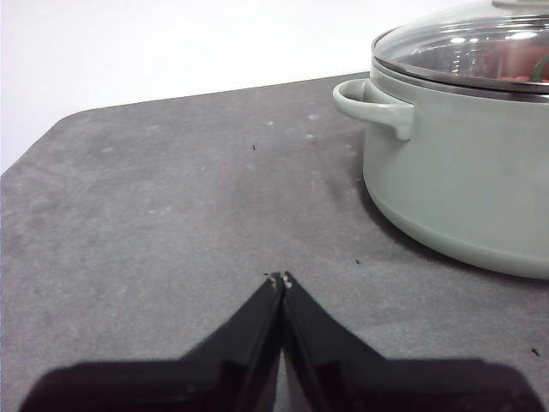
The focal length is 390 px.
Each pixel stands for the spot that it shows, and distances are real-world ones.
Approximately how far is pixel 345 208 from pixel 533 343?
0.187 meters

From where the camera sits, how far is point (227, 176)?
1.501ft

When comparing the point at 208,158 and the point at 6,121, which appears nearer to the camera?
the point at 208,158

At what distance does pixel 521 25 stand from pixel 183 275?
0.386m

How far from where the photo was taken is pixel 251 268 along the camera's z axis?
0.319m

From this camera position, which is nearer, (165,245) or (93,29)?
(165,245)

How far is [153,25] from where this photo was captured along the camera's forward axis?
681 mm

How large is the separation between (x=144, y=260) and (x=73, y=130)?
42.6cm

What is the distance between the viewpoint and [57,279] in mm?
332

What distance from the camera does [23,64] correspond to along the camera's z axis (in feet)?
2.224

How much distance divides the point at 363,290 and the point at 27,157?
52.9 cm

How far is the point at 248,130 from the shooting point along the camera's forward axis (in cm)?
57.0

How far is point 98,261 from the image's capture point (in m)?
0.347

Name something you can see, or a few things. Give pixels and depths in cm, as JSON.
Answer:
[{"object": "pot", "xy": [463, 163], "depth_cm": 24.8}, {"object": "lid", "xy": [481, 48], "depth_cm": 37.0}]

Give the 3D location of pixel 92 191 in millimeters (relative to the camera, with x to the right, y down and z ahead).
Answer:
(-220, -17, 457)

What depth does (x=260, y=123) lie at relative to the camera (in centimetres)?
58.9

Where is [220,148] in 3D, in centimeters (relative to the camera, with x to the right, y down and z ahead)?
(-8.1, -7.9, 52.7)

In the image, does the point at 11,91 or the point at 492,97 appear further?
the point at 11,91
